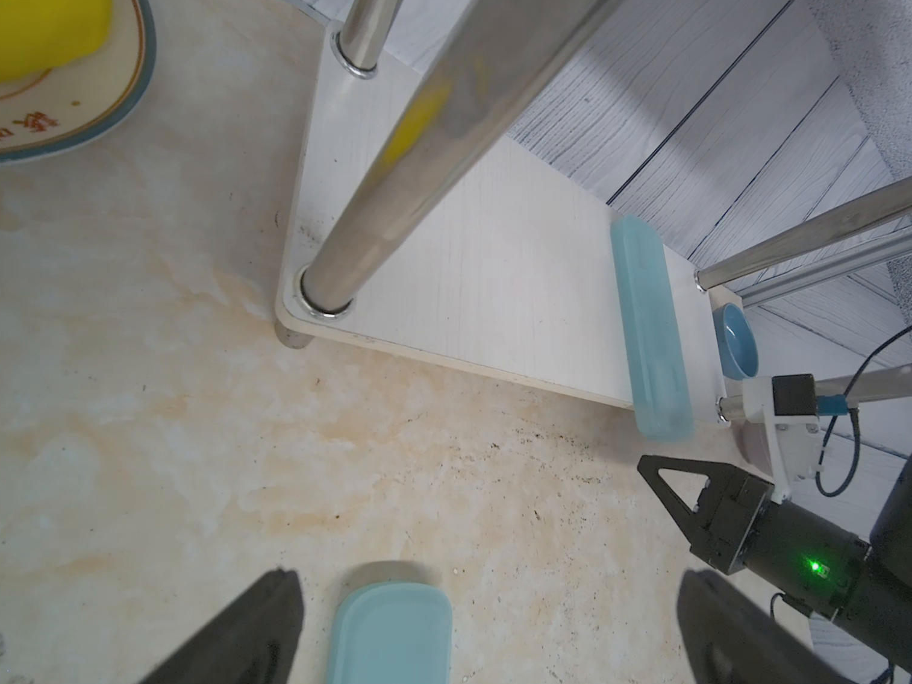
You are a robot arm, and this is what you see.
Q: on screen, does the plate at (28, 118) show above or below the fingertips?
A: Above.
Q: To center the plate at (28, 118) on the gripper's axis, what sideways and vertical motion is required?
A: Left by 21.6 cm, up by 9.5 cm.
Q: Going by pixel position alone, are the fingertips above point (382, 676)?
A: Yes.
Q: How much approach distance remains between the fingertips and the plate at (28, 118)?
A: 16.0 cm.
